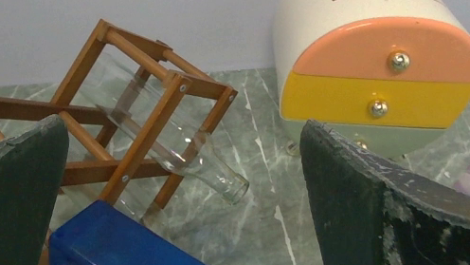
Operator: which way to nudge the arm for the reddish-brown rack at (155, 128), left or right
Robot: Left.
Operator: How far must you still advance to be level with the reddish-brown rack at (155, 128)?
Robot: ~13cm.
